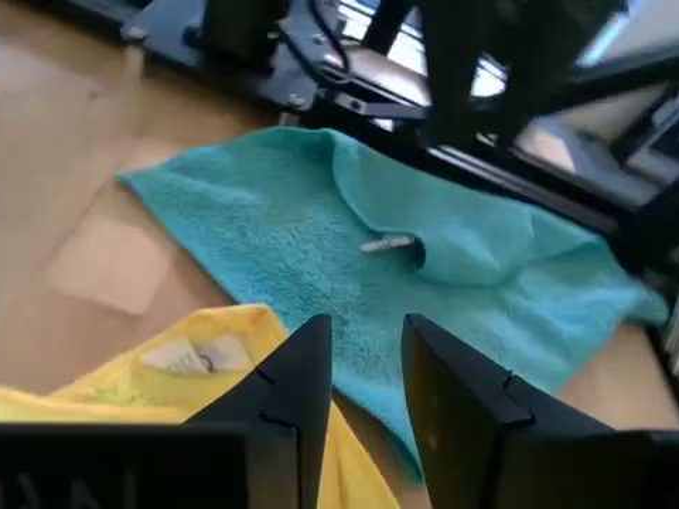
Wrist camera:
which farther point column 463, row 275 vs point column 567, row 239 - point column 567, row 239
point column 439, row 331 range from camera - 9 cm
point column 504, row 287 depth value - 30 cm
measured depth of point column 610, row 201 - 40 cm
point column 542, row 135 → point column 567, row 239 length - 20 cm
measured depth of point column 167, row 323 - 20 cm
